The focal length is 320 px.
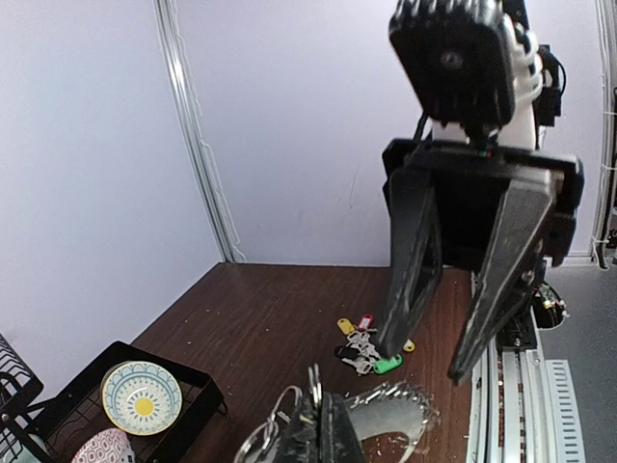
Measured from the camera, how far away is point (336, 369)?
0.496 m

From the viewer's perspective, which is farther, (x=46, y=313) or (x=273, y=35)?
(x=273, y=35)

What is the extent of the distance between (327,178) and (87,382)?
2.260 feet

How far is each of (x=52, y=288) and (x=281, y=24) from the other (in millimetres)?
743

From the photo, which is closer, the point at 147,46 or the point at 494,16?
the point at 494,16

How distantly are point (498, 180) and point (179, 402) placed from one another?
0.488m

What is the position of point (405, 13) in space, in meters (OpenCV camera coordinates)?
(0.025, -0.064, 0.074)

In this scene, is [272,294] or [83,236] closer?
[83,236]

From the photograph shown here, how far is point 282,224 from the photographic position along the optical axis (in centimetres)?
87.8

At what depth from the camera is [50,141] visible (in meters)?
0.475

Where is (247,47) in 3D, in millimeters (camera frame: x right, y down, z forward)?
(-171, -466, 676)

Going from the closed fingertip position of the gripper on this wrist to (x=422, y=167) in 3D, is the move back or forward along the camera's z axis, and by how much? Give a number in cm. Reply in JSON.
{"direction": "forward", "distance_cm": 4.1}

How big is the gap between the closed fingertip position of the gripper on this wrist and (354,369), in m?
0.426

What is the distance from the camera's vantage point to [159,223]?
0.761 m

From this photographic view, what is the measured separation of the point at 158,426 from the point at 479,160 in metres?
0.504

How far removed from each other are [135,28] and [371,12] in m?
0.591

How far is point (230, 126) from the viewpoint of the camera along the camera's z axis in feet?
2.615

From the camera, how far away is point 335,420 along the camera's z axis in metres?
0.074

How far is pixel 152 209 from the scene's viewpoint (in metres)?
0.739

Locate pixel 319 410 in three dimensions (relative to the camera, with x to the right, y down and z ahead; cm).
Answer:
(0.0, 4.9, 8.6)

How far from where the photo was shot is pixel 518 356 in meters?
0.425

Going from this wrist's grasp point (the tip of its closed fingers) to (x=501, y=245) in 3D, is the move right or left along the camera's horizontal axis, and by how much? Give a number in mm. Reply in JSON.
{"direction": "right", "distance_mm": 64}

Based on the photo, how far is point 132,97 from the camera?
0.655m

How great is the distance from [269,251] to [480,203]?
2.761 ft

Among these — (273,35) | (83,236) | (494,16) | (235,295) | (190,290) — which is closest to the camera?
(494,16)

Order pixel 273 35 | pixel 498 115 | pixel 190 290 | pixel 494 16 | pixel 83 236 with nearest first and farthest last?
pixel 494 16
pixel 498 115
pixel 83 236
pixel 273 35
pixel 190 290

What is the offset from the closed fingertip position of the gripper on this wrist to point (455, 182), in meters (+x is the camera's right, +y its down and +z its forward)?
(0.058, -0.077, 0.036)
